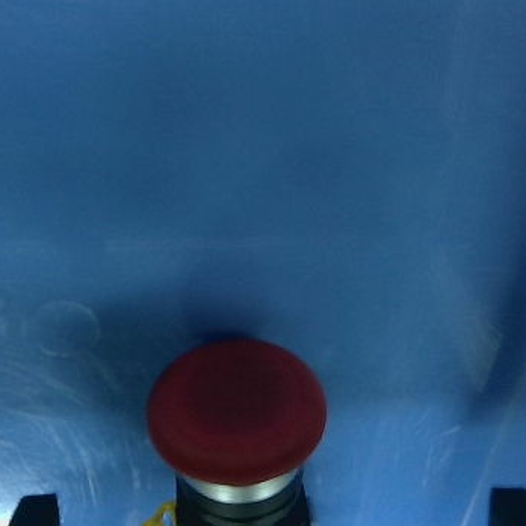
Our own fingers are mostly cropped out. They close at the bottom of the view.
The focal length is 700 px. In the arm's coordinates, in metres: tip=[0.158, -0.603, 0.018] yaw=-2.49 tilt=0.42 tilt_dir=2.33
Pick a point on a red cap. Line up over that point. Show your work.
Red cap: at (238, 410)
Where the gripper would land: (268, 505)
Error right in the picture ≈ -0.007 m
Error up in the picture ≈ 0.028 m
Picture right, in the arm's axes = (cos(yaw), sin(yaw)) = (cos(-2.49), sin(-2.49)) = (-0.795, -0.606)
Picture up, in the arm's axes = (-sin(yaw), cos(yaw)) = (0.606, -0.795)
Move = error right * picture right + error up * picture up = -0.007 * (-0.795, -0.606) + 0.028 * (0.606, -0.795) = (0.023, -0.018) m
Goal = tip + move = (0.158, -0.603) + (0.023, -0.018) = (0.181, -0.621) m
Length of the move = sqrt(0.023^2 + (-0.018)^2) = 0.029 m
Already lined up (within 0.02 m)? 0.029 >= 0.02, so no
